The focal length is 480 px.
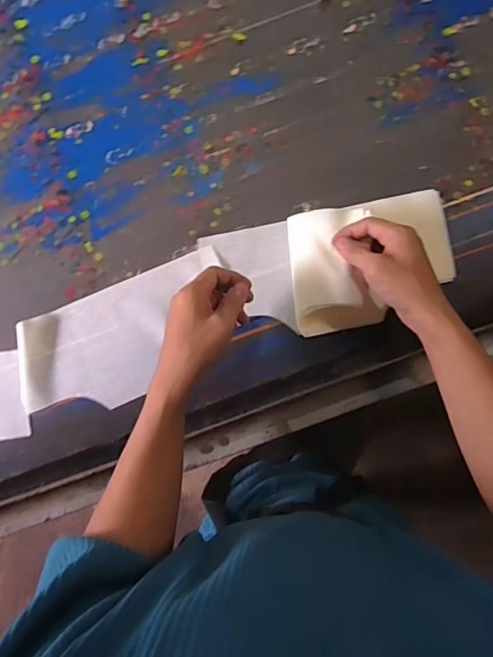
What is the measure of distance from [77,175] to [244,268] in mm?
244

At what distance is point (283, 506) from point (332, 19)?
60.1 cm

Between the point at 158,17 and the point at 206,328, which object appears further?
the point at 158,17

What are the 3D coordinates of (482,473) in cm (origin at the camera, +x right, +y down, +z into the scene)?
(22.6, 13.9, 46.4)

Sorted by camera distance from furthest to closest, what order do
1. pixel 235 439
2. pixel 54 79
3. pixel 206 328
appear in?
pixel 54 79 > pixel 235 439 > pixel 206 328

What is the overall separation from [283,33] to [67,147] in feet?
1.016

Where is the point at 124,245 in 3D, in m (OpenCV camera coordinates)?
(-0.150, -0.102, 0.592)

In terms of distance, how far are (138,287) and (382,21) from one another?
0.449 metres

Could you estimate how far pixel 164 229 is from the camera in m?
0.591

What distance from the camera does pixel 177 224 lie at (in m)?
0.590

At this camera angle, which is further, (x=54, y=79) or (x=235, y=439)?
(x=54, y=79)

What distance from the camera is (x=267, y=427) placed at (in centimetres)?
56.6

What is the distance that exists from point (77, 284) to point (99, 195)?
116 millimetres

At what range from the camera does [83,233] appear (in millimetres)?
599

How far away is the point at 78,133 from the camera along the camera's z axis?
616 mm

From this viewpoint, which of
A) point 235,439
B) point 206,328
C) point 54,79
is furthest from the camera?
point 54,79

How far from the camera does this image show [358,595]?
33.5 cm

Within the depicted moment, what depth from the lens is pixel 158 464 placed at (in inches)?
17.60

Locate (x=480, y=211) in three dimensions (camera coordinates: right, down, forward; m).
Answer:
(0.272, -0.137, 0.565)

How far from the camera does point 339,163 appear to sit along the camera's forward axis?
0.585m

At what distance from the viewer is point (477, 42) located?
1.942ft

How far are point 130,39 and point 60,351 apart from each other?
41.2 cm

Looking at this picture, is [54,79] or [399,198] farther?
[54,79]
